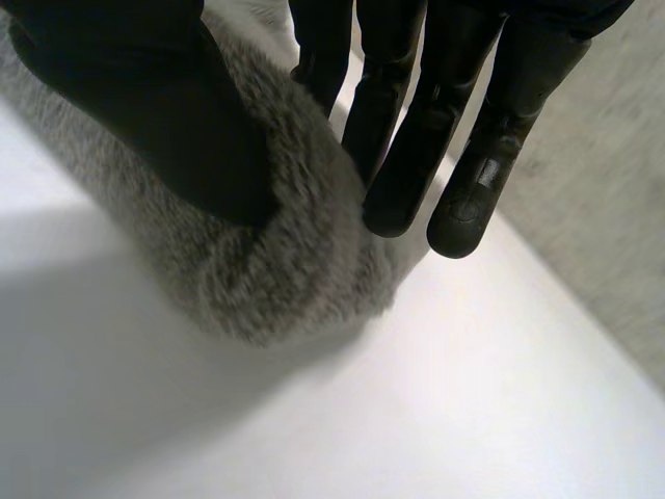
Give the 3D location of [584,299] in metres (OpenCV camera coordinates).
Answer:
(0.342, 0.072, 0.543)

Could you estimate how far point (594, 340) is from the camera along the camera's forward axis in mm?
455

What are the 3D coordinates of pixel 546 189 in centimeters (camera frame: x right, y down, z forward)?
(29.1, -7.5, 54.5)

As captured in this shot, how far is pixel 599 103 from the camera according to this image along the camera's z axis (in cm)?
49.9

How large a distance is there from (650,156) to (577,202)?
0.298 ft

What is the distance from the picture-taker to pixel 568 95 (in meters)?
0.514

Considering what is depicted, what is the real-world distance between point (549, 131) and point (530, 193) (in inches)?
3.28

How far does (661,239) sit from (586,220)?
0.081 meters

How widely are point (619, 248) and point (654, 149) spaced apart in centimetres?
12.4

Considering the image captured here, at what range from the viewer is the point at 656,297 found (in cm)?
50.2

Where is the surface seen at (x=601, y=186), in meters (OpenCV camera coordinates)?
(0.344, -0.075, 0.513)

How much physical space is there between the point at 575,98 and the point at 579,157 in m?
0.074

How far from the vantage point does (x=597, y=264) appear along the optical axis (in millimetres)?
528

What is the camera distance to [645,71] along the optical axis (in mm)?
472

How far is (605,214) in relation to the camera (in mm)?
515

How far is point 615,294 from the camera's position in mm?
523

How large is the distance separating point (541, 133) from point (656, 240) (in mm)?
189

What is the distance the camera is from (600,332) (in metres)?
0.499
